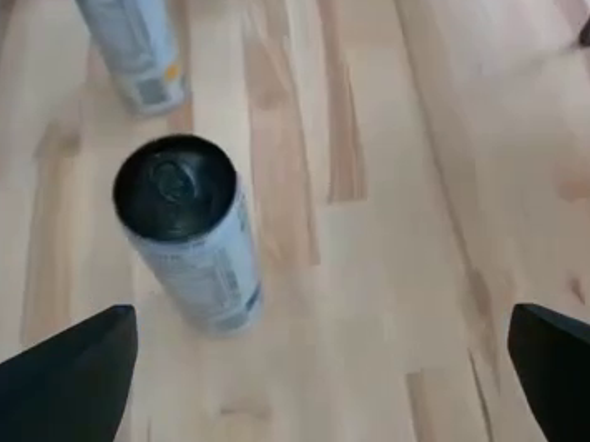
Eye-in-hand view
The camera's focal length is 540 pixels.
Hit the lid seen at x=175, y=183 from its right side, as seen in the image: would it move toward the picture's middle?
No
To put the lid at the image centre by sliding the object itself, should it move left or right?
Right
